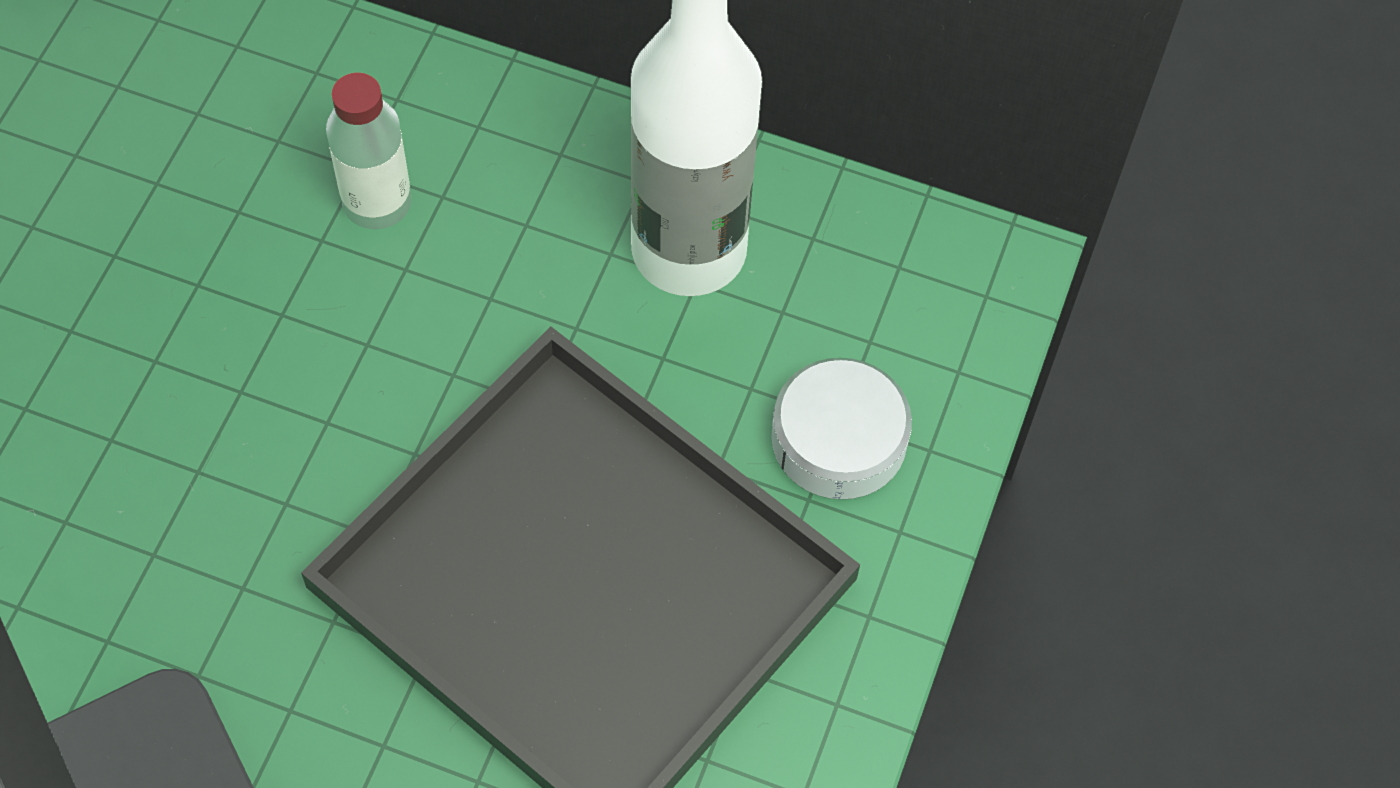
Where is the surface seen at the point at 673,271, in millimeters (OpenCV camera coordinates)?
(-17, -78, 1411)

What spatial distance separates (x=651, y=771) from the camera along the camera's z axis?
1.29 m

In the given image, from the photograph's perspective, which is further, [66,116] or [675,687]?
[66,116]

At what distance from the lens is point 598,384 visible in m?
1.39

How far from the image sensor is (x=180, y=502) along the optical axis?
1.36 m

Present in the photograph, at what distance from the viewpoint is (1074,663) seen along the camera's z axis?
229.6 centimetres

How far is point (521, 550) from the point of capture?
4.421ft

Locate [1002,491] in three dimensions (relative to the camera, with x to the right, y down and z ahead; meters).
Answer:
(0.325, 0.105, 2.384)

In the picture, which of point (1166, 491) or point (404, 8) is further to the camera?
point (1166, 491)

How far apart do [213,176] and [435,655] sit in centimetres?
37.4

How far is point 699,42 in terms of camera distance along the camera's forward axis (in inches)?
48.38

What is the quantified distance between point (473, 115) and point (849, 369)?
1.061 ft

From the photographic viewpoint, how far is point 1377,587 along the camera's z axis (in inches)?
92.28

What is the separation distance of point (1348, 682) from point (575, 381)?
120.5 cm

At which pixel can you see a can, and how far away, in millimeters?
(841, 428), 1355 millimeters

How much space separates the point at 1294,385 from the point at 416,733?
1435mm

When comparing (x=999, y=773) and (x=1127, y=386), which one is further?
(x=1127, y=386)

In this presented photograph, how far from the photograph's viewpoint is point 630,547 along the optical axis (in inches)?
53.16
